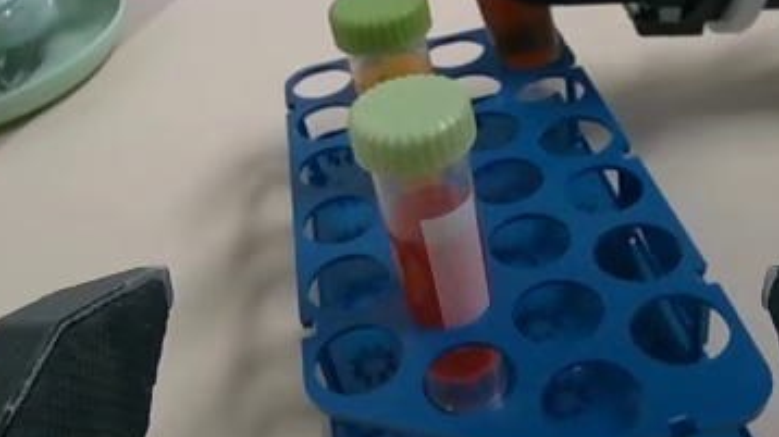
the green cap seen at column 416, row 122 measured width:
0.032 meters.
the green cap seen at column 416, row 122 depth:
0.220 meters.
